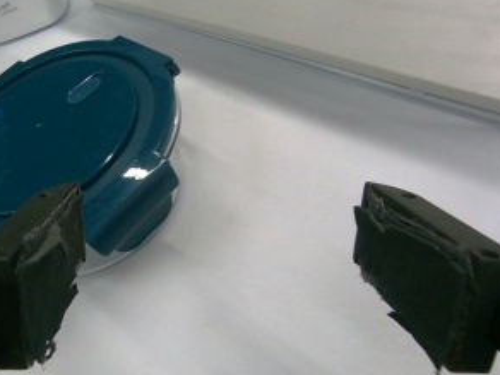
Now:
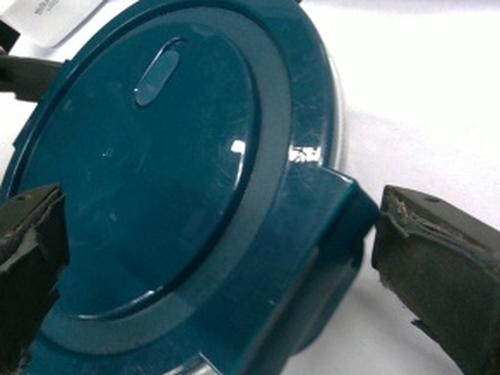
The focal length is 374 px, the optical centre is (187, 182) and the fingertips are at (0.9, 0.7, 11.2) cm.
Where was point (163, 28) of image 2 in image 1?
[96, 63]
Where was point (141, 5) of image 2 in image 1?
[85, 44]
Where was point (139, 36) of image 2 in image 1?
[79, 62]
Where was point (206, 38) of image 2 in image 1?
[119, 77]
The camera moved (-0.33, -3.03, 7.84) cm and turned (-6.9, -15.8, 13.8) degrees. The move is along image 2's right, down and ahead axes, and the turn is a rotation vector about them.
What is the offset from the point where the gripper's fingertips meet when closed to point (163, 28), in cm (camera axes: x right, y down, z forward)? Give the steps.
Match in image 1: (96, 63)
Lens distortion: small
Without the rotation = (96, 63) rotated by (6.9, 15.8, -13.8) degrees = (167, 31)
Disparity in x = 167 − 163 = 4 px, too small to triangulate
Depth by eye ≈ 13.0 cm
Right of the camera = (x − centre x) × depth / focal length = (163 − 187) × 13.0 / 374 = -0.8 cm
Down from the camera = (y − centre y) × depth / focal length = (28 − 182) × 13.0 / 374 = -5.4 cm
Offset = (right, down, depth) − fingertips = (-0.8, -5.4, 13.0) − (0.9, 0.7, 11.2) = (-1.7, -6.1, 1.8) cm
Would the fingertips close on that exact spot? no
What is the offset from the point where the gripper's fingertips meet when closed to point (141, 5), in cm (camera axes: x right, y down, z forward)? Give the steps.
Match in image 1: (85, 44)
Lens distortion: small, but the parallax is too slight for a reliable depth
Depth by eye ≈ 14.8 cm
Right of the camera = (x − centre x) × depth / focal length = (141 − 187) × 14.8 / 374 = -1.8 cm
Down from the camera = (y − centre y) × depth / focal length = (5 − 182) × 14.8 / 374 = -7.0 cm
Offset = (right, down, depth) − fingertips = (-1.8, -7.0, 14.8) − (0.9, 0.7, 11.2) = (-2.7, -7.7, 3.6) cm
Would the fingertips close on that exact spot? no
